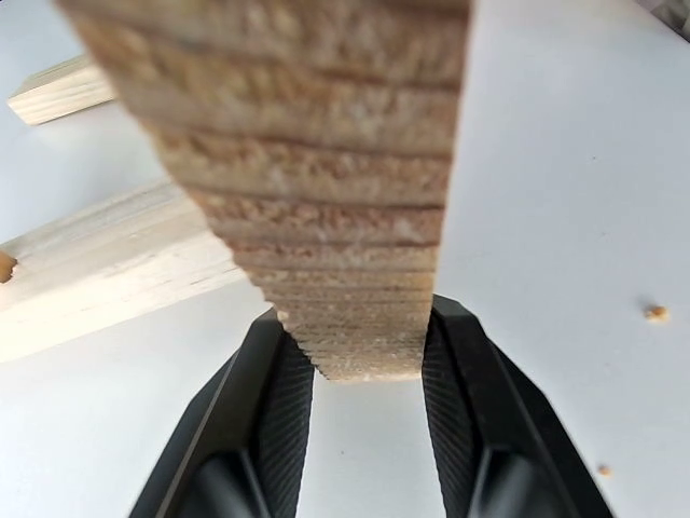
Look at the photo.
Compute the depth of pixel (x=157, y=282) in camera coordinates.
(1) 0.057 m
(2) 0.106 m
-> 2
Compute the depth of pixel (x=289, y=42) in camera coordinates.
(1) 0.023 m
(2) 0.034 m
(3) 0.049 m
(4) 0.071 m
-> 2
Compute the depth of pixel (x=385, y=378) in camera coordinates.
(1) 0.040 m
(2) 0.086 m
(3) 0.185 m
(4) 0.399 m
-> 2
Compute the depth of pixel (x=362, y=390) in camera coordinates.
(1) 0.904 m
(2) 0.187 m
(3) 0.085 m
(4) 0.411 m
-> 3
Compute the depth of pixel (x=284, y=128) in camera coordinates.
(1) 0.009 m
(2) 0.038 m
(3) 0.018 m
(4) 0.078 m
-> 2
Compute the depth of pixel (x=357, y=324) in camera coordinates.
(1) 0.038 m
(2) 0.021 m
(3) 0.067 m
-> 3
